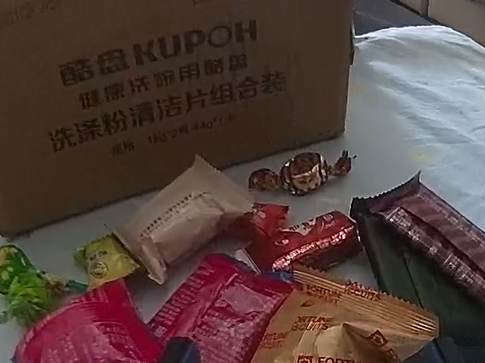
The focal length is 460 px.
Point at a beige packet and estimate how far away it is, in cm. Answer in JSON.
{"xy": [196, 207], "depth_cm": 21.4}
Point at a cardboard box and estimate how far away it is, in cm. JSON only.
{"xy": [96, 57], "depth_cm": 19.3}
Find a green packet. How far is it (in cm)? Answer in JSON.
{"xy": [405, 274], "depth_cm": 20.1}
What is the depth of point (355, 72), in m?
0.378
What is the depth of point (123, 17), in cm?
18.7
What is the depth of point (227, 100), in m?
0.245
